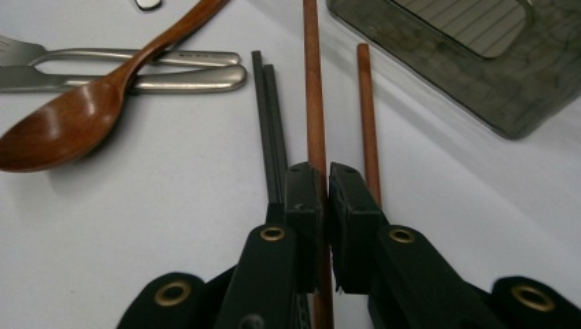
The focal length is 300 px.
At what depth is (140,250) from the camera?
0.442ft

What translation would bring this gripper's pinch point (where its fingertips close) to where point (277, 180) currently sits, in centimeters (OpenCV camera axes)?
(-1.5, 0.1, 3.6)

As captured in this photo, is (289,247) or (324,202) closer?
(289,247)

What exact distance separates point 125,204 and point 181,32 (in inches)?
4.60

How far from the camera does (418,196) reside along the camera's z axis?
0.480 feet

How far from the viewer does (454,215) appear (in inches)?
5.58

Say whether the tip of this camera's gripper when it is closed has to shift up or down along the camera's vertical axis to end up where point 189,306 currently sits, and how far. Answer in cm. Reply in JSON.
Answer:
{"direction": "down", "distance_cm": 1.8}

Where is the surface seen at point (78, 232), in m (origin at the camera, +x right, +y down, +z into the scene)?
(-0.100, 0.032, 0.139)

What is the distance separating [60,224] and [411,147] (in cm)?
18.0

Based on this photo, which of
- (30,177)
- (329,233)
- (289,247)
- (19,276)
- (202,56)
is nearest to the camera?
(289,247)

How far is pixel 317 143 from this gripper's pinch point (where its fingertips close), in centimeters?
1.7

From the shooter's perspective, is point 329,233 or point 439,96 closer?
point 329,233

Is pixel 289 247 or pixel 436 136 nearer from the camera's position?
pixel 289 247

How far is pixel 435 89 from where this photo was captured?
176 millimetres

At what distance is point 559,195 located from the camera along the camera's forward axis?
5.76 inches

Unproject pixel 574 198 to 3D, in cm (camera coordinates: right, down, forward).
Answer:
(14.0, 1.6, 14.5)

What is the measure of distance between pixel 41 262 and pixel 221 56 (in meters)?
0.142

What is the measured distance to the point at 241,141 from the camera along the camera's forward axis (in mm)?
161

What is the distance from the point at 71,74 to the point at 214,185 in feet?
0.392

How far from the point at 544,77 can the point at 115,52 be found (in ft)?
0.763

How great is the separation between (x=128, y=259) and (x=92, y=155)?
0.064 metres

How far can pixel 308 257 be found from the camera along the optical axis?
2.93 inches

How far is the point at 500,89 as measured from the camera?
0.146 metres

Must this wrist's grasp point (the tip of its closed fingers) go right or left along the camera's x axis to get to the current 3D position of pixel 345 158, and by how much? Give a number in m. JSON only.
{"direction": "right", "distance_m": 0.020}

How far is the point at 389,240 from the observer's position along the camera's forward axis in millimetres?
67

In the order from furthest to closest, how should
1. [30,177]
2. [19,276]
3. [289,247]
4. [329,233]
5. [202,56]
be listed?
1. [202,56]
2. [30,177]
3. [19,276]
4. [329,233]
5. [289,247]

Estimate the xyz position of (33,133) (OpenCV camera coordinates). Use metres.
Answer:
(-0.128, -0.015, 0.148)
